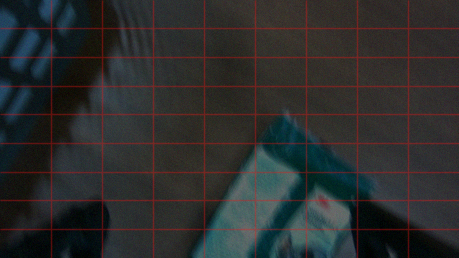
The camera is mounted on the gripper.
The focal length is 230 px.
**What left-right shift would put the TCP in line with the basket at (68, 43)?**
left by 0.134 m

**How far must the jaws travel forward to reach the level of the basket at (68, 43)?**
0.132 m

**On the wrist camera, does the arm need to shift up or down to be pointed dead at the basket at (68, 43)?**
up

